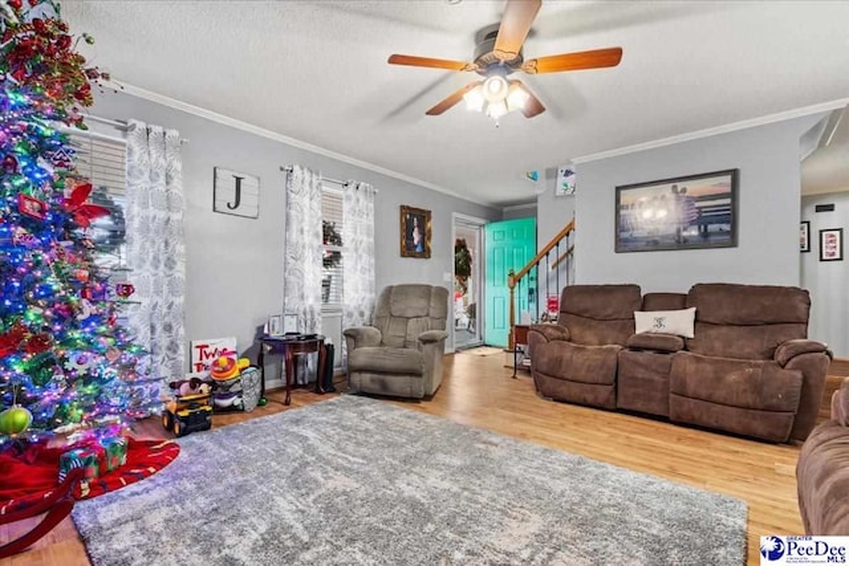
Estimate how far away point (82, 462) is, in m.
2.02
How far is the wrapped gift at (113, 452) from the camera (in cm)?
216.8
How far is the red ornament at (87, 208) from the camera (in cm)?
213.5
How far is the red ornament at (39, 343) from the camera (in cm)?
195.8
